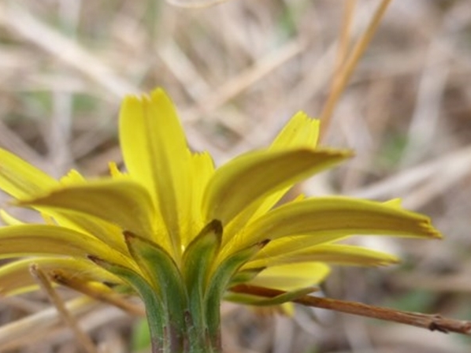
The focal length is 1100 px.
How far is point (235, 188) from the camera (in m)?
0.06
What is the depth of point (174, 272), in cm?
6.9
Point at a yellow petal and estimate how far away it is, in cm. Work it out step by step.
Position in the image: (333, 221)
Edge pixels: (224, 248), (428, 218)
Span in pixels = sqrt((428 - 224)**2 + (248 - 218)**2) = 206 px
Real span ~ 1.2 cm
Depth = focal length * real span / span in pixels = 1100 * 1.2 / 206 = 6.4 cm
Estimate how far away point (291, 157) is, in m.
0.06
